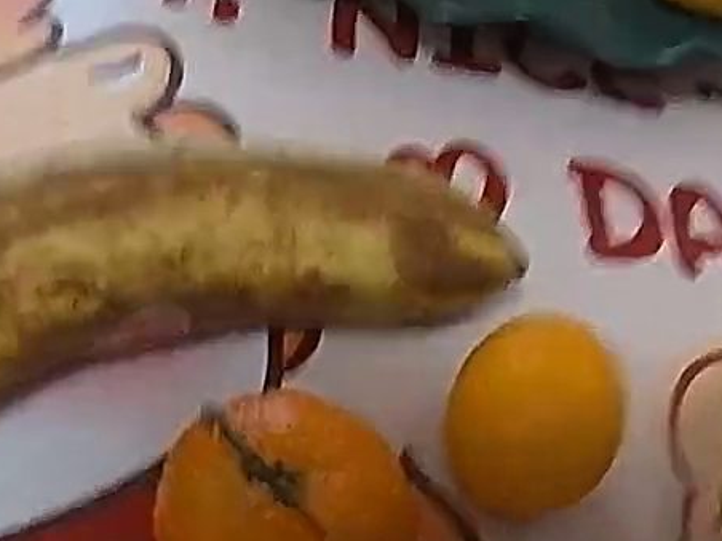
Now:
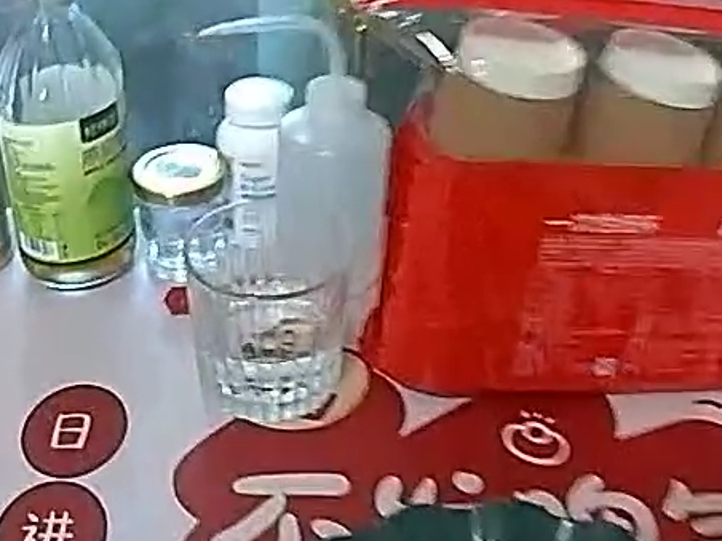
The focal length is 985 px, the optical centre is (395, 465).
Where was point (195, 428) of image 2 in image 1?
out of view
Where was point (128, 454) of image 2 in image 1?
out of view
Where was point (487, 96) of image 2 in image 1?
out of view
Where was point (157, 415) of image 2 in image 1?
out of view
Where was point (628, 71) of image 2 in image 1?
out of view
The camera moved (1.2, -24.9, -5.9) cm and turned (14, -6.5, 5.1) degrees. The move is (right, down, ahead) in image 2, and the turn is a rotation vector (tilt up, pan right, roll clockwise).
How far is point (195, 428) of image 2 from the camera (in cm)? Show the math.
Match in image 1: out of view, so can't triangulate
Depth ≈ 49.6 cm
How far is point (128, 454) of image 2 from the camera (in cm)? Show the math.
Match in image 1: out of view, so can't triangulate
Depth ≈ 47.9 cm
